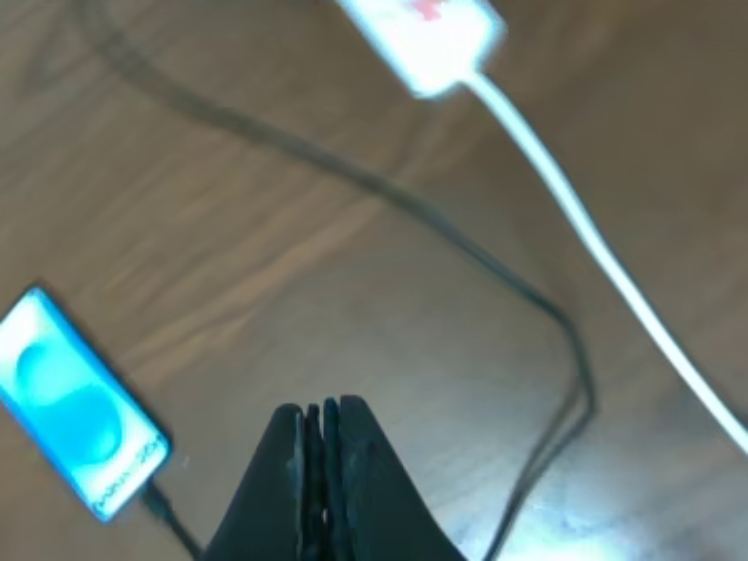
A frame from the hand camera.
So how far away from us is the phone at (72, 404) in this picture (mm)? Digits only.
478
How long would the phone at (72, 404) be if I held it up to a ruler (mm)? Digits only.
161
